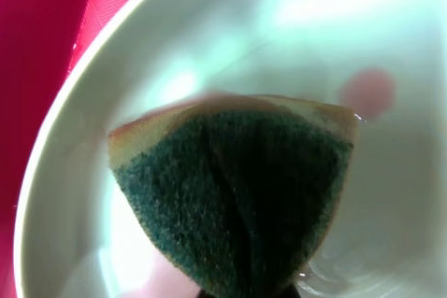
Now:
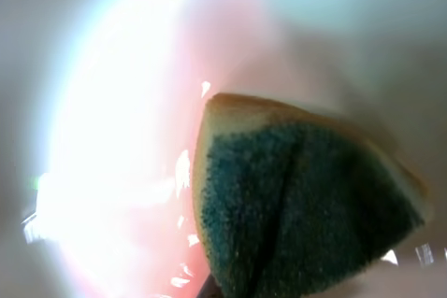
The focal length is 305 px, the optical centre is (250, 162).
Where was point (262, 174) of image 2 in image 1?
moved
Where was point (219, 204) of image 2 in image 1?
moved
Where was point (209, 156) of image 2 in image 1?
moved
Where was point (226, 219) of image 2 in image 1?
moved
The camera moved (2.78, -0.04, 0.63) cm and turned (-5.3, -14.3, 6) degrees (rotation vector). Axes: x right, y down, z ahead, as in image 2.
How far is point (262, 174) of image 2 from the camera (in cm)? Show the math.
In image 1: it moved, so can't triangulate
Depth ~ 8.0 cm
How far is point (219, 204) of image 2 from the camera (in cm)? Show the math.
In image 1: it moved, so can't triangulate
Depth ~ 8.0 cm
